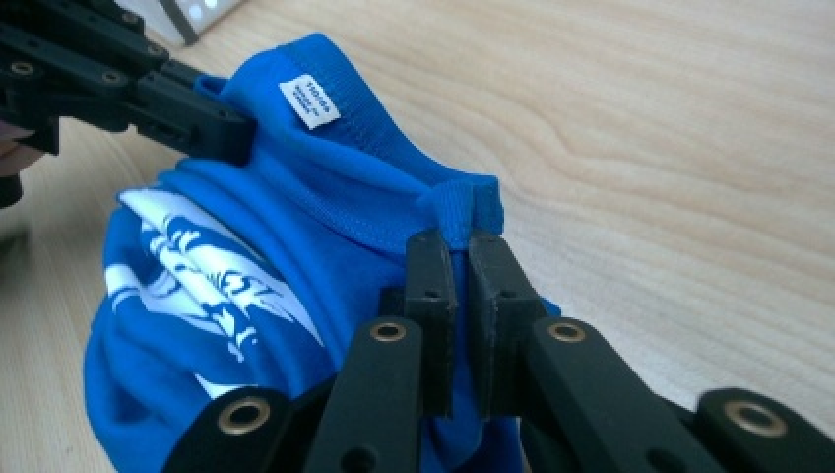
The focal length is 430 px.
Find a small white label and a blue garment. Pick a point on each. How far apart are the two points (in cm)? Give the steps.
Small white label: at (308, 101), depth ~ 12.4 cm
Blue garment: at (325, 188), depth ~ 12.5 cm
Gap in the image plane ~ 2.6 cm
Depth gap = 12.5 - 12.4 = 0.1 cm
Straight-line distance = sqrt(gap in the image plane**2 + depth gap**2) = sqrt(2.6**2 + 0.1**2) = 2.6 cm
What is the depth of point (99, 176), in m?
0.273
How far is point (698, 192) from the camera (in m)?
0.143
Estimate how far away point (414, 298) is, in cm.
7.6
